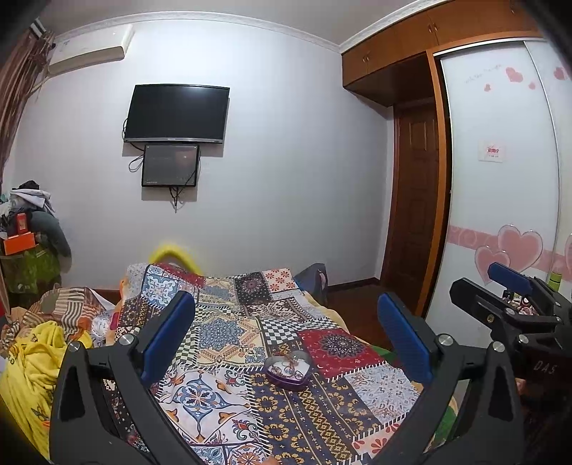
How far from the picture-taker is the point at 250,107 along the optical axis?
1473mm

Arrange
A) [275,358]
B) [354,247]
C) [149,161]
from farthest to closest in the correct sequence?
[354,247] > [149,161] > [275,358]

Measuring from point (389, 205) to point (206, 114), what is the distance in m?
1.937

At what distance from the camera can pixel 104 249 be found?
1.201 meters

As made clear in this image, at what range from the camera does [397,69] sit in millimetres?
1222

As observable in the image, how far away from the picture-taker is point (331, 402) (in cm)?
30.5

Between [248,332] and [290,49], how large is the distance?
2112 millimetres

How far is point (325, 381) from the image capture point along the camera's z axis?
1.190 ft

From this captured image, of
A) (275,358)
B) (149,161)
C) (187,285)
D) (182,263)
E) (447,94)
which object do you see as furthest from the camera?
(182,263)

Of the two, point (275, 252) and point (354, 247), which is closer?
point (275, 252)

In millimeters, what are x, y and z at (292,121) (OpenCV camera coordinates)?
(44, -882, 1632)

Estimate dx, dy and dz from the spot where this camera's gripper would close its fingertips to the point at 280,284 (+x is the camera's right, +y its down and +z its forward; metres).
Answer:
(-0.030, 0.207, 0.829)

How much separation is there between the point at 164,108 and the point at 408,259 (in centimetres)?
243.8

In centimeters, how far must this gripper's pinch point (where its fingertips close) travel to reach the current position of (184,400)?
32.7

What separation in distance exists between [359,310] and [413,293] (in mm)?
584

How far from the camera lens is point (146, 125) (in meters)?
1.134

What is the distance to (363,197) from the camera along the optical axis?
2076 mm

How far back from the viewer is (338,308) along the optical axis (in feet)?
6.077

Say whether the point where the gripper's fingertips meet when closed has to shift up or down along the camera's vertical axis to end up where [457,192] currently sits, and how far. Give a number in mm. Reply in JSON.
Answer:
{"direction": "up", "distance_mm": 247}

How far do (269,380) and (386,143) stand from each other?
7.935ft

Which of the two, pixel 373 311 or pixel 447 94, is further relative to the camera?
pixel 373 311

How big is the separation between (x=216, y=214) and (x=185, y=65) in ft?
3.997

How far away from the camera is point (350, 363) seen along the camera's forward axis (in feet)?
1.342

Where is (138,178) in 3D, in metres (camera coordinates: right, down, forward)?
(-1.031, -0.361, 1.246)

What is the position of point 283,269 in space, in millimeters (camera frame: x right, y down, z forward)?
(-17, 190, 1055)

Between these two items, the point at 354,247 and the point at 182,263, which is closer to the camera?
the point at 182,263

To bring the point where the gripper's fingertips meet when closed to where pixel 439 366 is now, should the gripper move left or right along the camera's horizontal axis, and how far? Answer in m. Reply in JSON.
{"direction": "right", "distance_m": 0.057}
